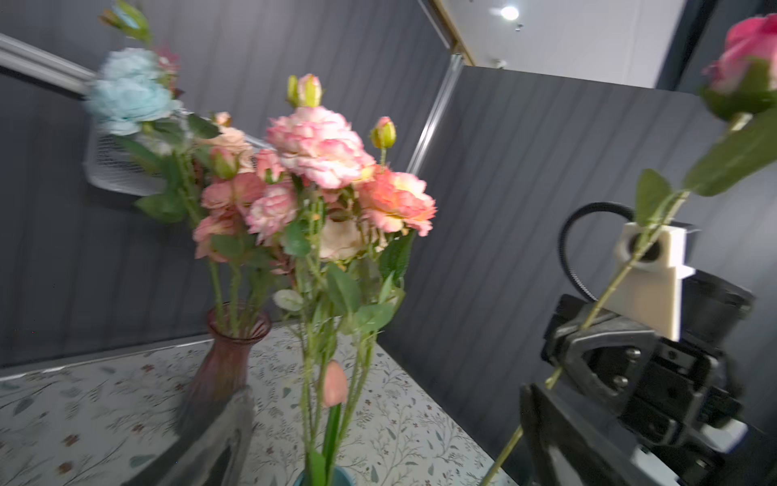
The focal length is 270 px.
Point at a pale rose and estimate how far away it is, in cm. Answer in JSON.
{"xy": [398, 206], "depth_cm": 24.0}
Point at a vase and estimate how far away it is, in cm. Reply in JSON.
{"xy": [222, 373], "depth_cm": 43.9}
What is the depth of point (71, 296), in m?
0.477
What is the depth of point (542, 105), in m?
0.751
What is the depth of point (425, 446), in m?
0.656
